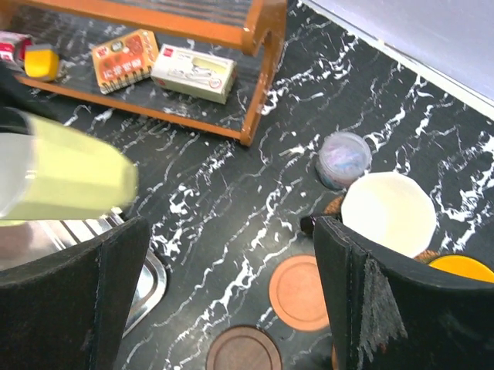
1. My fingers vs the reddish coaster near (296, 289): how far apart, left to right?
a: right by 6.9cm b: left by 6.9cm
a
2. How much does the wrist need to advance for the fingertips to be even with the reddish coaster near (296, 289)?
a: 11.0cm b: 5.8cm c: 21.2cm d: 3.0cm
b
